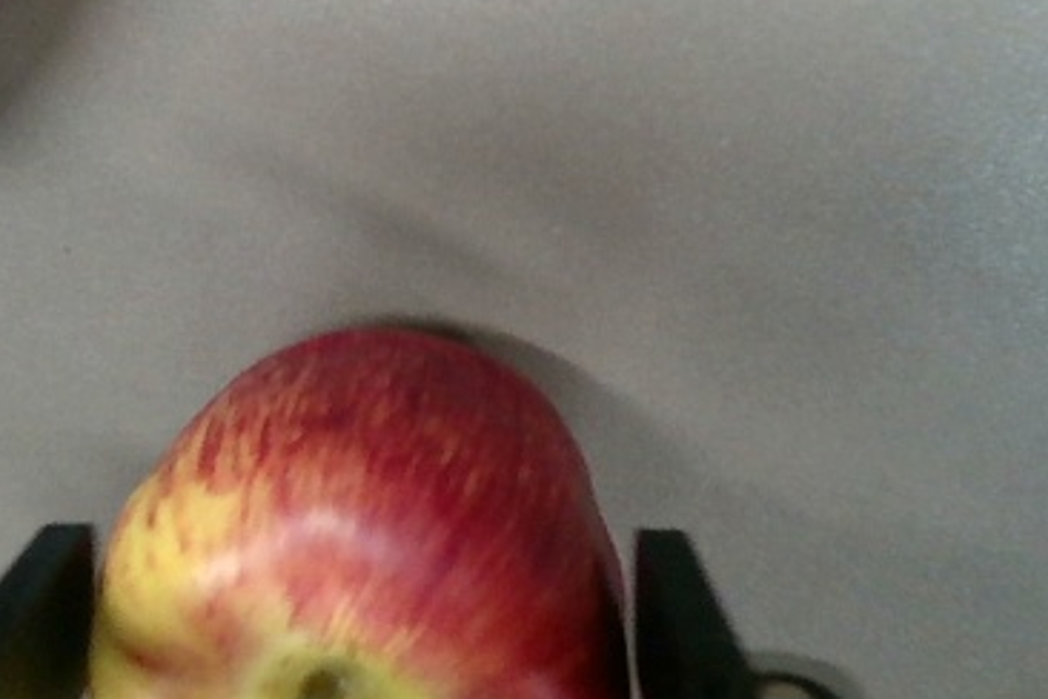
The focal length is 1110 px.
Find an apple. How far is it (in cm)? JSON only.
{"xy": [362, 640], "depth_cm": 12.6}
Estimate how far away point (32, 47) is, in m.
0.18
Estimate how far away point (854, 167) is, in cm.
17.1
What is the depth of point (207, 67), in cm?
17.7
